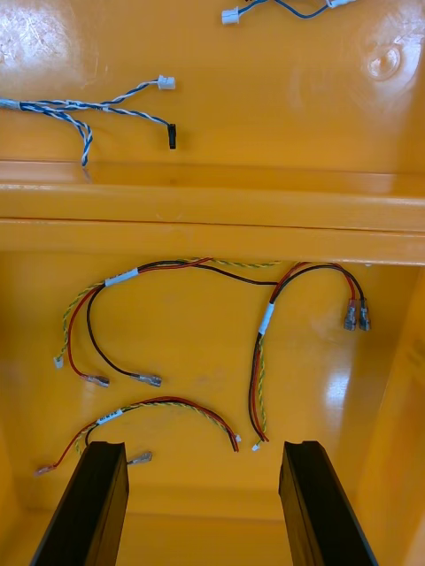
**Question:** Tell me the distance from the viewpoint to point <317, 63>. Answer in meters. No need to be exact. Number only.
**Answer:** 0.18

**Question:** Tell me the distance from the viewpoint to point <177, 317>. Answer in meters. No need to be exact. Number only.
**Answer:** 0.24

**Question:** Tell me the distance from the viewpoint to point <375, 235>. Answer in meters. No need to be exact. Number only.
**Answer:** 0.15

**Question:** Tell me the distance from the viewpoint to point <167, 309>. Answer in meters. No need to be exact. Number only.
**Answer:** 0.24

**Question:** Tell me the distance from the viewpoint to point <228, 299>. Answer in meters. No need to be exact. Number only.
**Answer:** 0.23

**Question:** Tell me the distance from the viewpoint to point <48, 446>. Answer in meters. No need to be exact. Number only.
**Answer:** 0.29

